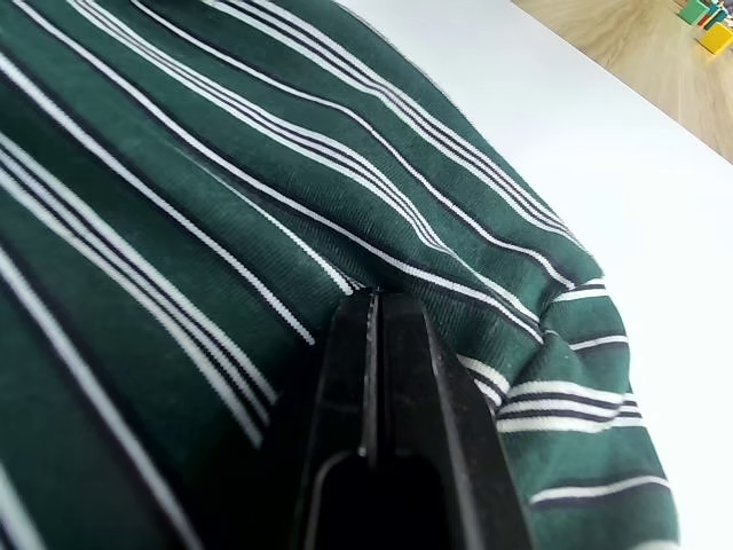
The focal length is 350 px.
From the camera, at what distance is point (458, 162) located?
11.9 cm

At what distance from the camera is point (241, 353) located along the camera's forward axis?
0.081m

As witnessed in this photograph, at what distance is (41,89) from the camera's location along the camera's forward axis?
0.092 meters

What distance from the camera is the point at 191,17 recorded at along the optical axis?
113 mm

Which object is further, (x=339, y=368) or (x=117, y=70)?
(x=117, y=70)

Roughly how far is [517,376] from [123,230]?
103 mm

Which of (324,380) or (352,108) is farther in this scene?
(352,108)

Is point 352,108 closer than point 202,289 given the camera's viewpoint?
No

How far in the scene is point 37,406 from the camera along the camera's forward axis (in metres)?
0.080

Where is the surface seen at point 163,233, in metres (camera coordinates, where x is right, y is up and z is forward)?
(-0.051, 0.014, 0.086)

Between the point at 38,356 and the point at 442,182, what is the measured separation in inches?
4.76

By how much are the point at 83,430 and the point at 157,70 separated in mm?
103

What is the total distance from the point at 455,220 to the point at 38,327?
0.383 ft

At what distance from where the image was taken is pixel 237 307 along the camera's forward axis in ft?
0.274

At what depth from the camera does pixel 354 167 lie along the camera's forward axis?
0.106 metres

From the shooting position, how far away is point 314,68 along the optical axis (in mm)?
117

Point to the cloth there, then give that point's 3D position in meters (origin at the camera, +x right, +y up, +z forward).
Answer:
(384, 258), at (0.004, 0.009, 0.094)

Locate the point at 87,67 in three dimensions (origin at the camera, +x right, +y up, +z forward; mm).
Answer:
(-81, 64, 99)
